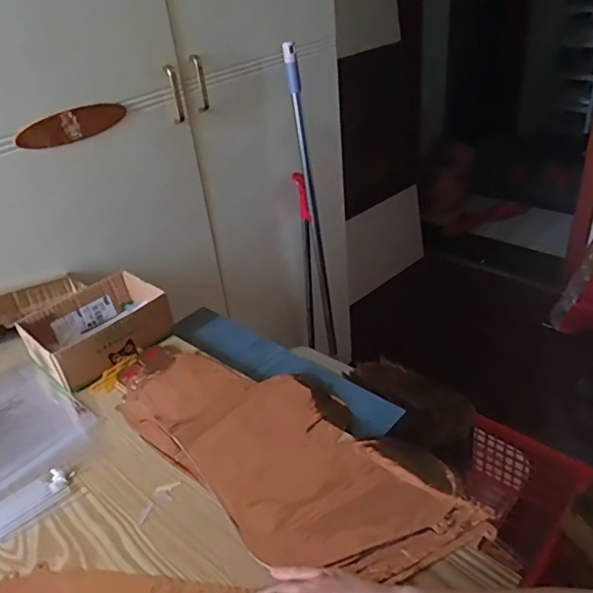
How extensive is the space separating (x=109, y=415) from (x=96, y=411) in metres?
0.023

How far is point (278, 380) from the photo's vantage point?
2.404ft

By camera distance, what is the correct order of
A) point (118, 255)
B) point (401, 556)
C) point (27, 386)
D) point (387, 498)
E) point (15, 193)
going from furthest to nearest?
point (118, 255)
point (15, 193)
point (27, 386)
point (387, 498)
point (401, 556)

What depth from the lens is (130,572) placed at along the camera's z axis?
0.514m

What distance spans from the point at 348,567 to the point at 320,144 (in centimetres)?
121.0

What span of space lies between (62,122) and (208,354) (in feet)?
1.479

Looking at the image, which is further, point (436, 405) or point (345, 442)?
point (436, 405)

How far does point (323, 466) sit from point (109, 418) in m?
0.288

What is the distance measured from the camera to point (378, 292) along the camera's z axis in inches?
97.88

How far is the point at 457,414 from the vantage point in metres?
1.015

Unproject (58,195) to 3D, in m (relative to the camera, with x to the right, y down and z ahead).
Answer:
(-0.404, -0.172, 0.895)

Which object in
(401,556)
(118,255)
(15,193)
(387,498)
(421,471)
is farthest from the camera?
(118,255)

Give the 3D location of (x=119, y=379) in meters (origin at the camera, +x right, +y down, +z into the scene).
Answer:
(-0.247, 0.116, 0.741)

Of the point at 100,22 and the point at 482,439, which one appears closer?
the point at 100,22

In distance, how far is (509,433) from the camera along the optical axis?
3.265 ft

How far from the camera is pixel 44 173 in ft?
2.852

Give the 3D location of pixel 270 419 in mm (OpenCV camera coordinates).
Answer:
(-32, 152, 662)

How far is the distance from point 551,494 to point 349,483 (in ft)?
1.946

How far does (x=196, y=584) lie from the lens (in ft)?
1.636

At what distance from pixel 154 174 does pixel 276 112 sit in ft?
1.114

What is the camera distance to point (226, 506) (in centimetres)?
55.9

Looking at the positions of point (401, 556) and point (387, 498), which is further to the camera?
point (387, 498)

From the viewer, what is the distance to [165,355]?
0.770 meters
